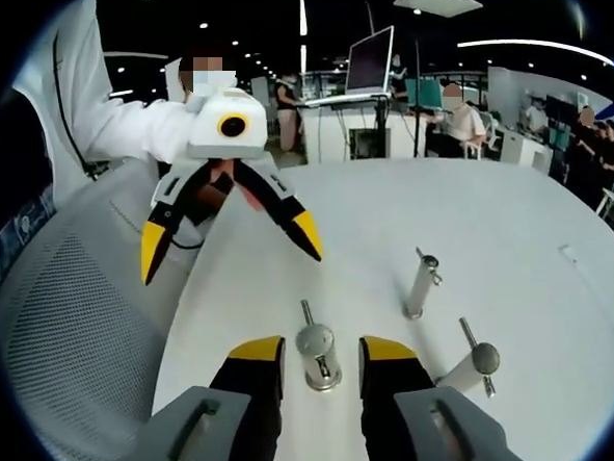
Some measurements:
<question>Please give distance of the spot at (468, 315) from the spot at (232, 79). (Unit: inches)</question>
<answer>12.9</answer>
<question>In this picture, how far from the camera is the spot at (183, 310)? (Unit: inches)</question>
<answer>7.9</answer>
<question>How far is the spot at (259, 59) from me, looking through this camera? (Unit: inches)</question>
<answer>148.4</answer>
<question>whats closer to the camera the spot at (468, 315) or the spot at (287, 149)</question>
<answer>spot at (468, 315)</answer>
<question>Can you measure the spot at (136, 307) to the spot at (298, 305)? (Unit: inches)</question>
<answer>7.6</answer>
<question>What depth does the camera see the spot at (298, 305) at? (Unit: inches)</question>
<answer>7.8</answer>
